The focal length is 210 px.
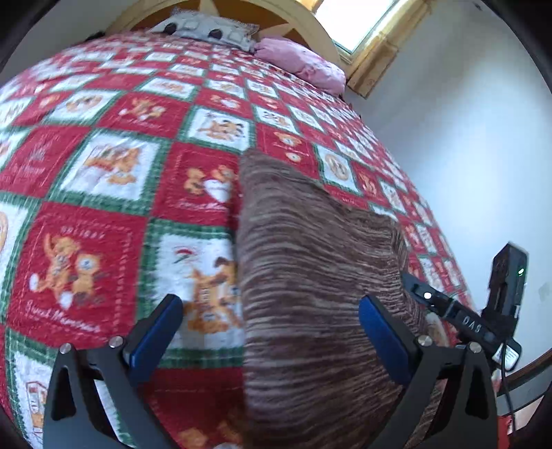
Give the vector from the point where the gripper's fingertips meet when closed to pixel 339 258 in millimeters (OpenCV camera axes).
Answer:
(46, -19, 1)

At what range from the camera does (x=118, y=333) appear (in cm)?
7.9

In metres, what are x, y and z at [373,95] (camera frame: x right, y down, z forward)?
(0.931, -1.239, 1.401)

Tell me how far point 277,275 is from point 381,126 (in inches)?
88.87

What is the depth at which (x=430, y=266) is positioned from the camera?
0.31 meters

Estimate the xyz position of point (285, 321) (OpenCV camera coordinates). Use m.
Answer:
(0.007, 0.038, 0.087)

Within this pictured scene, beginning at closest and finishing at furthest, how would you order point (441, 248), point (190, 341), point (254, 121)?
point (190, 341) < point (254, 121) < point (441, 248)

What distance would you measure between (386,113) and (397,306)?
2165 mm

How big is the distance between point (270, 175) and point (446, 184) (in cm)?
173.6

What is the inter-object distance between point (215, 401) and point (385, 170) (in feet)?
2.00

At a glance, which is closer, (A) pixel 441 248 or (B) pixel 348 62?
(A) pixel 441 248

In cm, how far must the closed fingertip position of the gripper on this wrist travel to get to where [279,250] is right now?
3.7

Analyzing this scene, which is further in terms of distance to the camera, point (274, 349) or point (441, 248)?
point (441, 248)

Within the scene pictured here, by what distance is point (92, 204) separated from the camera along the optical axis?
106 mm

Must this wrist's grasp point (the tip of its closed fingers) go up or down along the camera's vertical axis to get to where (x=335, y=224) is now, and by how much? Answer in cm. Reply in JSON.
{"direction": "up", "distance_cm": 4.2}

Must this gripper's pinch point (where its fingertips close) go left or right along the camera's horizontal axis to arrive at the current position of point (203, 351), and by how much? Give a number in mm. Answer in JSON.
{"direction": "left", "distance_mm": 35}

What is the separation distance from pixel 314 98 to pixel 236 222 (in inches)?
28.14

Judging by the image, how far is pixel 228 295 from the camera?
0.407 ft

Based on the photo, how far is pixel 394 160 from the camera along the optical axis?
0.71 meters

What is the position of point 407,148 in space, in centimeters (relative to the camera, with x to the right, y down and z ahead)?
(125.4, -77.8, 148.6)

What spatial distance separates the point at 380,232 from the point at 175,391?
207 millimetres

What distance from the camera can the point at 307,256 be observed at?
111mm

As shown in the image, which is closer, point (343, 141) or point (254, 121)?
point (254, 121)

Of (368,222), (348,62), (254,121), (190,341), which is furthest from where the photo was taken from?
(348,62)

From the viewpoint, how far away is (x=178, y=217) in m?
0.14

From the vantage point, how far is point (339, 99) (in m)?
1.05

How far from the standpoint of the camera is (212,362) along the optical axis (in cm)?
9.6
